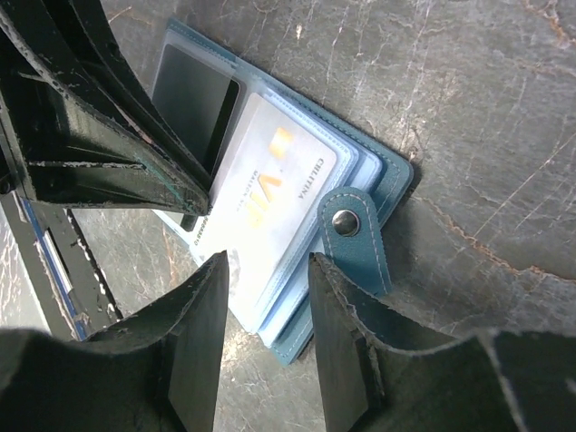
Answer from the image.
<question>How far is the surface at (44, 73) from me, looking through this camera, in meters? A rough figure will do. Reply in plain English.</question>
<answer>From where the picture was taken, the surface at (44, 73) is about 0.14 meters away.</answer>
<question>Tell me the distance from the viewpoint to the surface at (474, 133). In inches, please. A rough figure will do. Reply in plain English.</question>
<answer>The distance between the lens and the surface at (474, 133) is 5 inches.</answer>
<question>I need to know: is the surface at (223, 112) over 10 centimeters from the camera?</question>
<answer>Yep</answer>
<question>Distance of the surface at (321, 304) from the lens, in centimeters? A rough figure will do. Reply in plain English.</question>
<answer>Measured from the camera, the surface at (321, 304) is 11 centimeters away.</answer>
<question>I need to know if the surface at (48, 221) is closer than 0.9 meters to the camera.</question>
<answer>Yep</answer>
